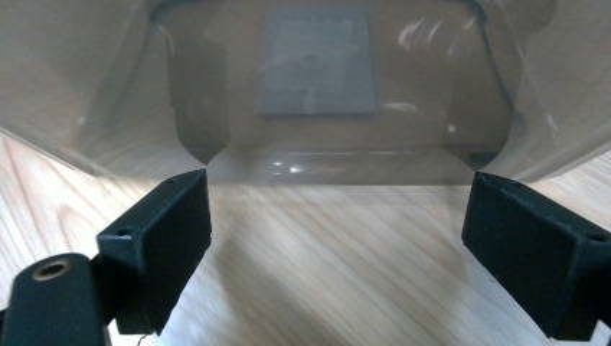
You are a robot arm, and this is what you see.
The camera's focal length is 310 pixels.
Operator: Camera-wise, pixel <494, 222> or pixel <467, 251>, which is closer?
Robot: pixel <494, 222>
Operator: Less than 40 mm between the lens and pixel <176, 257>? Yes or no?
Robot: No
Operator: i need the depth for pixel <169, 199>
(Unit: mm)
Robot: 71
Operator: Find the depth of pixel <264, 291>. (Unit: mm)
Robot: 100
